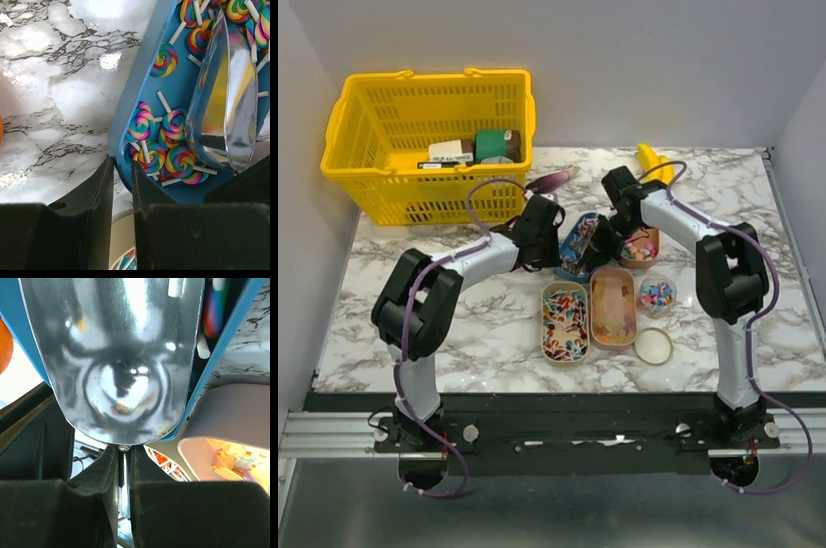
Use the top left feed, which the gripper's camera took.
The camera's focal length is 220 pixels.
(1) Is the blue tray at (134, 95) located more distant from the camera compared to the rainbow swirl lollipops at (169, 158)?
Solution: no
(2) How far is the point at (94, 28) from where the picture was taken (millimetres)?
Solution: Around 154 mm.
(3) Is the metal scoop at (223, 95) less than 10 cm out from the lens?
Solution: no
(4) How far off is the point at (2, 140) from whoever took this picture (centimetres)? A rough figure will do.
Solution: The point at (2, 140) sits about 15 cm away.
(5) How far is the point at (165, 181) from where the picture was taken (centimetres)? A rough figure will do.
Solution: About 18 cm from the camera.
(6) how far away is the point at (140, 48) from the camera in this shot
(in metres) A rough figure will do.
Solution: The point at (140, 48) sits about 0.16 m away.
